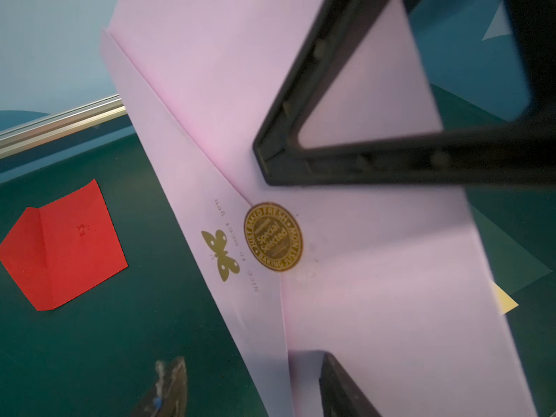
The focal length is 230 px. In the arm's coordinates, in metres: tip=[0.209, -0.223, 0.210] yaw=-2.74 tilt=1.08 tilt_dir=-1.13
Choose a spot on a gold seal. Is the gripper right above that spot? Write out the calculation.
Gold seal: pixel (273, 236)
Where the gripper would land: (256, 368)
Error right in the image ≈ 0.010 m
Error up in the image ≈ 0.037 m
Image right, in the arm's axes = (cos(yaw), sin(yaw)) = (cos(-2.74), sin(-2.74)) = (-0.920, -0.391)
Image up, in the arm's axes = (-sin(yaw), cos(yaw)) = (0.391, -0.920)
Move = error right · image right + error up · image up = 0.010 · (-0.920, -0.391) + 0.037 · (0.391, -0.920) = (0.005, -0.038) m
Goal = tip + move = (0.209, -0.223) + (0.005, -0.038) = (0.214, -0.261) m
Distance to move = √(0.005² + (-0.038)²) = 0.038 m
Lined up (within 0.02 m)? 0.038 ≥ 0.02, so no
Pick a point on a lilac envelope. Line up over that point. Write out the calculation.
Lilac envelope: pixel (375, 270)
Where the gripper would land: (256, 368)
Error right in the image ≈ 0.041 m
Error up in the image ≈ 0.018 m
Image right, in the arm's axes = (cos(yaw), sin(yaw)) = (cos(-2.74), sin(-2.74)) = (-0.920, -0.391)
Image up, in the arm's axes = (-sin(yaw), cos(yaw)) = (0.391, -0.920)
Move = error right · image right + error up · image up = 0.041 · (-0.920, -0.391) + 0.018 · (0.391, -0.920) = (-0.031, -0.033) m
Goal = tip + move = (0.209, -0.223) + (-0.031, -0.033) = (0.178, -0.256) m
Distance to move = √((-0.031)² + (-0.033)²) = 0.045 m
Lined up already (within 0.02 m)? 0.045 ≥ 0.02, so no
